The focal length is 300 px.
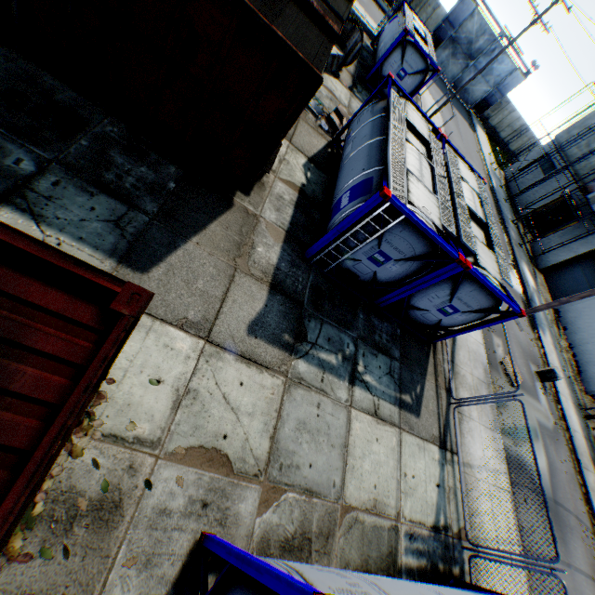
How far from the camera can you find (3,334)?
2082 mm

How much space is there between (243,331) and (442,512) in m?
7.26

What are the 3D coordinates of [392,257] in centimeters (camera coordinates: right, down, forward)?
(250, -106, 781)

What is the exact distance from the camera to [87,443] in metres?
4.32

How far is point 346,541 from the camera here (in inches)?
238

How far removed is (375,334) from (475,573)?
21.8ft

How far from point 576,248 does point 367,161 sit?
25.7m

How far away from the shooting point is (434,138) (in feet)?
34.8

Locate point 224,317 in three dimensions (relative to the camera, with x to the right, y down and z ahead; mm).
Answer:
(-1567, 429, 6387)

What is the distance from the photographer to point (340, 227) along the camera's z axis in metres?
7.36

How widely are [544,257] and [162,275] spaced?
3124 cm

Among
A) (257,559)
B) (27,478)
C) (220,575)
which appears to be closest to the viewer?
(27,478)

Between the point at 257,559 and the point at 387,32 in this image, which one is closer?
the point at 257,559

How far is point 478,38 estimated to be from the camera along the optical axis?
3225 cm

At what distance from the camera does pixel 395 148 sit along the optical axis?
789 centimetres

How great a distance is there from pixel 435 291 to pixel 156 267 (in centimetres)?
740

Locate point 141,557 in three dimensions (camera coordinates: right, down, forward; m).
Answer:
(-2.20, 3.66, 4.20)

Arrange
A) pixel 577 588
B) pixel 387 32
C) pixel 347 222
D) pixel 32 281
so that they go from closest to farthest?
pixel 32 281 → pixel 347 222 → pixel 577 588 → pixel 387 32

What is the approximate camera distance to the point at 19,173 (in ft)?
16.9

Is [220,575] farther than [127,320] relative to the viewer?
Yes

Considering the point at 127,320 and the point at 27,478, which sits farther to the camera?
the point at 127,320

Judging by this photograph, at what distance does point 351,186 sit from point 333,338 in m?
4.19

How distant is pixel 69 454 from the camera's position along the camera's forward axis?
416 centimetres
